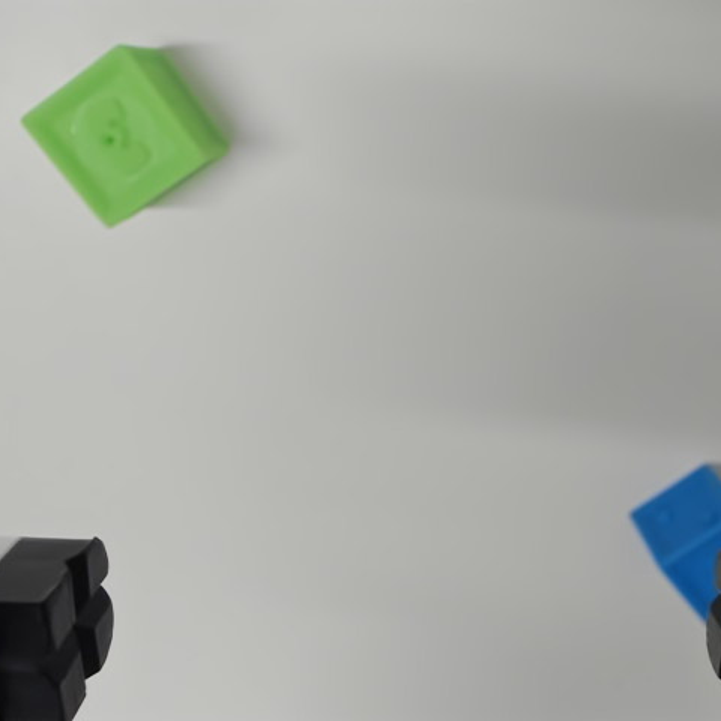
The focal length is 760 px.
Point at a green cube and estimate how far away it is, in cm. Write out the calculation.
Pixel: (120, 132)
Edge pixels: (66, 179), (190, 86)
Size in the image = √((190 - 66)² + (179 - 86)²) = 155 px
Physical size ≈ 7.1 cm
Distance from the camera = focal length · physical size / size in the image = 760 · 7.1 / 155 = 34.8 cm
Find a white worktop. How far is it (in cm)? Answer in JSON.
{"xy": [430, 329], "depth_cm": 40.4}
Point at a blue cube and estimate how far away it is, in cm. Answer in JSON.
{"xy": [697, 526], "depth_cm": 40.1}
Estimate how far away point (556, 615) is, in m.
0.47
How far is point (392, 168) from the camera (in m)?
0.38
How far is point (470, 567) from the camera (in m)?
0.46
